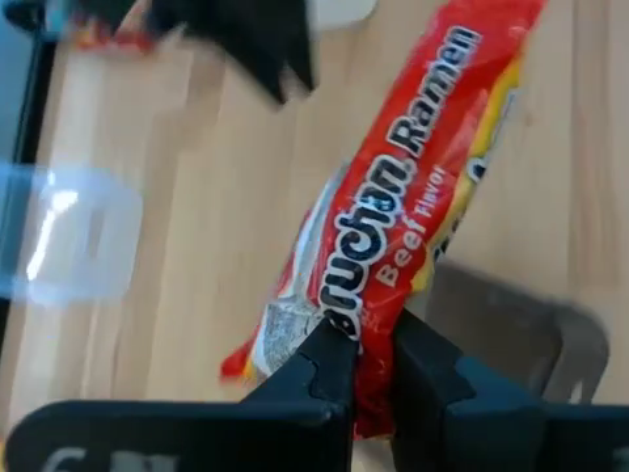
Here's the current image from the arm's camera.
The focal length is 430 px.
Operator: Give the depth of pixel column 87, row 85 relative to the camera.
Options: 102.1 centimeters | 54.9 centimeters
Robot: 54.9 centimeters
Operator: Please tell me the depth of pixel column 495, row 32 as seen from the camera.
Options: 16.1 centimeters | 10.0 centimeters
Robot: 10.0 centimeters
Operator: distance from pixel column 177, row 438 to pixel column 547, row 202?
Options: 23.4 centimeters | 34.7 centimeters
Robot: 34.7 centimeters
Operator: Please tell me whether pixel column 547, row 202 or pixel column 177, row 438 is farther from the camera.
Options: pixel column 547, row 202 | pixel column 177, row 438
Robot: pixel column 547, row 202
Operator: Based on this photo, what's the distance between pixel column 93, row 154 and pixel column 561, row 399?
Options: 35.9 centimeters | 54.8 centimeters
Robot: 54.8 centimeters
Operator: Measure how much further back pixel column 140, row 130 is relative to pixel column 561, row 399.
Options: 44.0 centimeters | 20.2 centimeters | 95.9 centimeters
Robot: 20.2 centimeters
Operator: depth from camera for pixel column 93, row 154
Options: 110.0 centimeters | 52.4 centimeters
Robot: 52.4 centimeters
